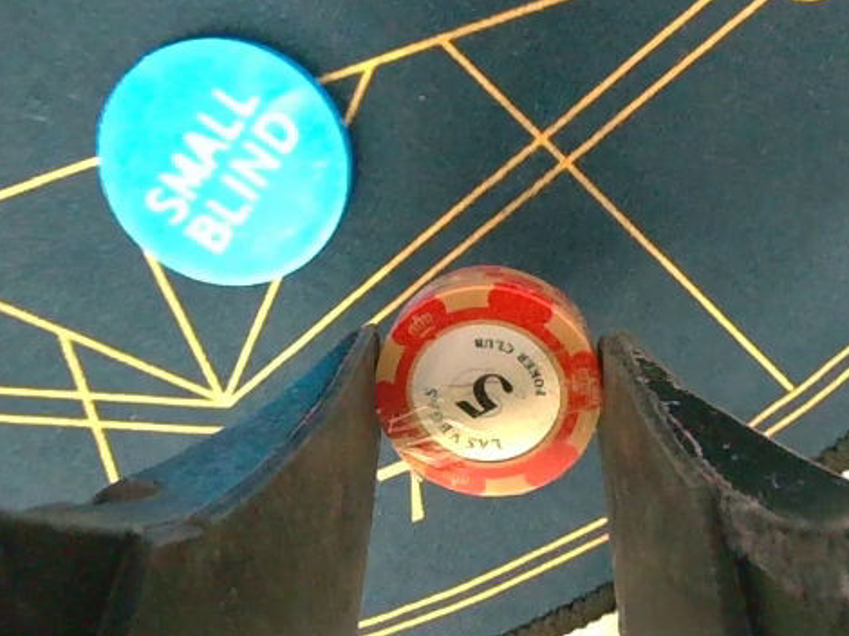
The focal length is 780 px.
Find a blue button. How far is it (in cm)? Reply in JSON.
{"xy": [223, 136], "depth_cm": 15.3}
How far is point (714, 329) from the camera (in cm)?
17.2
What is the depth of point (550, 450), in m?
0.14
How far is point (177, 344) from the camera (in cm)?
17.4
